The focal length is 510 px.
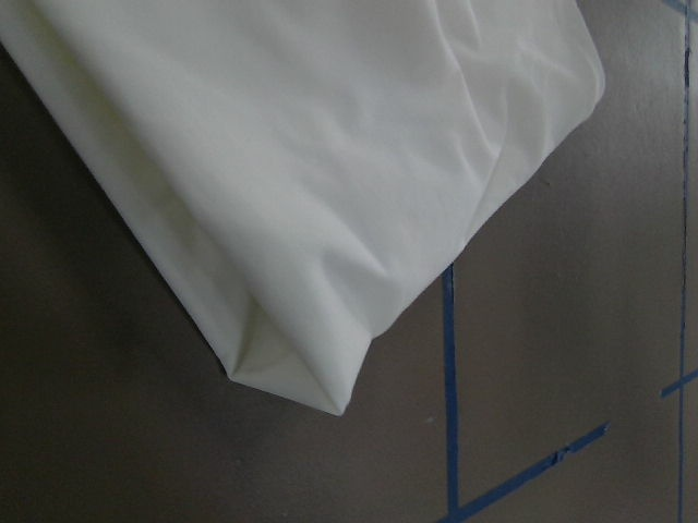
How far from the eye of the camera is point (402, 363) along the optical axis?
0.286 meters

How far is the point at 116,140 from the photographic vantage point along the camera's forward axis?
18.2 cm

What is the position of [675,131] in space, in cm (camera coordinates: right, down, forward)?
(33.6, -13.7, 52.0)

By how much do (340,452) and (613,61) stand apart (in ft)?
1.263

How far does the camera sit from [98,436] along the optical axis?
188 mm

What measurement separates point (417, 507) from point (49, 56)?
0.288m

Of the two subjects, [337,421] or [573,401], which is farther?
[573,401]

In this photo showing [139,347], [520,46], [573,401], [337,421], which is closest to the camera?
[139,347]

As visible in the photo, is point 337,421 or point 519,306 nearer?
point 337,421

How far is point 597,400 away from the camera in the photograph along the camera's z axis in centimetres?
44.2

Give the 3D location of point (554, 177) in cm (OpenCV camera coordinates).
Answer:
(15.0, -6.4, 37.2)

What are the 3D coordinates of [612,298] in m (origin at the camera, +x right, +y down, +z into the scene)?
(0.233, 0.030, 0.449)

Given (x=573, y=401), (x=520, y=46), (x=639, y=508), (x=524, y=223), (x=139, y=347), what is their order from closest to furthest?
(x=139, y=347), (x=520, y=46), (x=524, y=223), (x=573, y=401), (x=639, y=508)

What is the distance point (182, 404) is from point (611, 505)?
1.450 feet

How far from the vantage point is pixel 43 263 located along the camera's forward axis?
0.173m

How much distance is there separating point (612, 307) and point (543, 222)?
14.1cm

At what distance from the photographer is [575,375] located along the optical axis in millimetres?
414

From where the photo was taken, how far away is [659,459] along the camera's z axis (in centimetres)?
54.0

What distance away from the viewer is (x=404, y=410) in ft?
0.950

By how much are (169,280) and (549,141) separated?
0.273 metres

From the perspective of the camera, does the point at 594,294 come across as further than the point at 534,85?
Yes

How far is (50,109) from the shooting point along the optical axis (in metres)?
0.169

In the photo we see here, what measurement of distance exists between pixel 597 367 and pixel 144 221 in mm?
395
